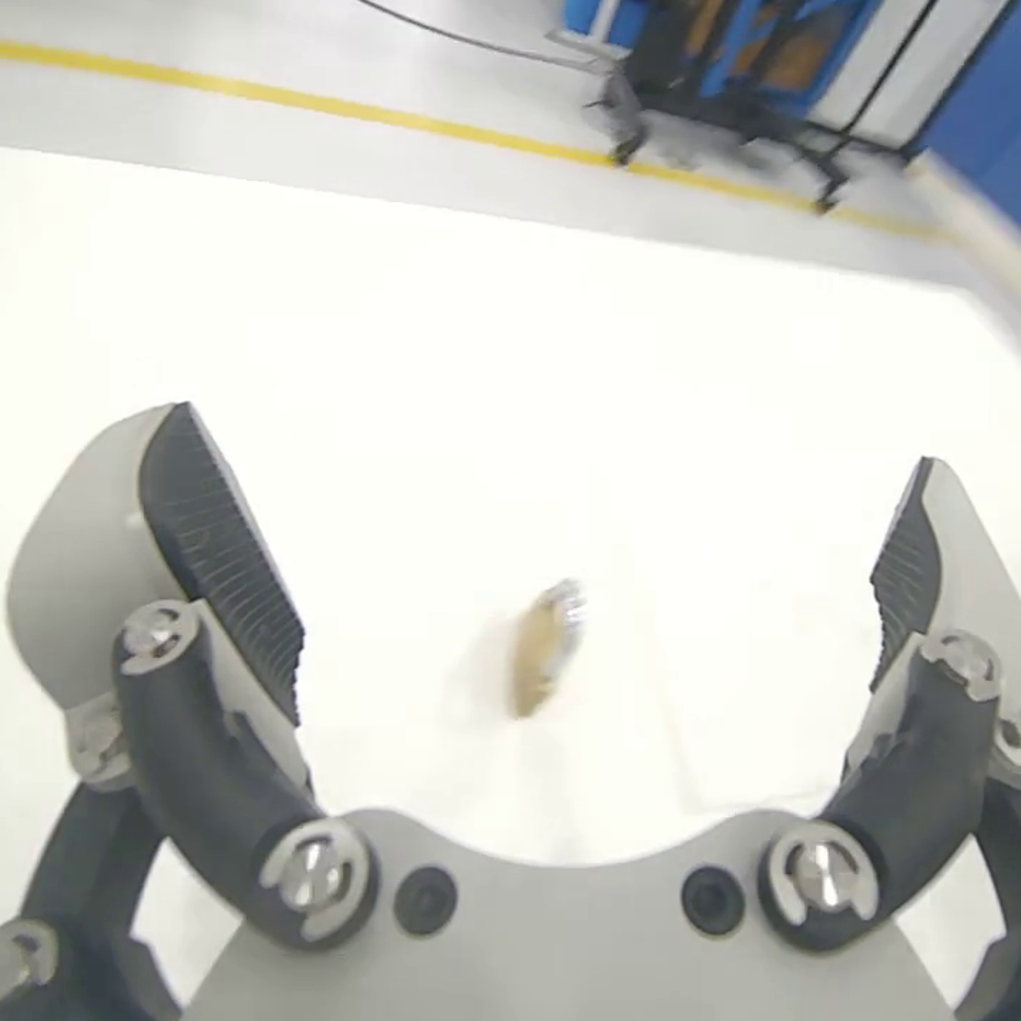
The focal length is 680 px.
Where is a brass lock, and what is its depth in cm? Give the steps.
Location: (543, 647)
Edges: (505, 708), (575, 580)
Size in pixels = sqrt((575 - 505)^2 + (708 - 580)^2) = 146 px
Actual size: about 6.3 cm
Distance from the camera = focal length * actual size / size in pixels = 680 * 6.3 / 146 = 29.3 cm
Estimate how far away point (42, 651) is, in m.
0.079
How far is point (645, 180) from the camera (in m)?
2.371
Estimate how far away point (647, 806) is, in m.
0.287
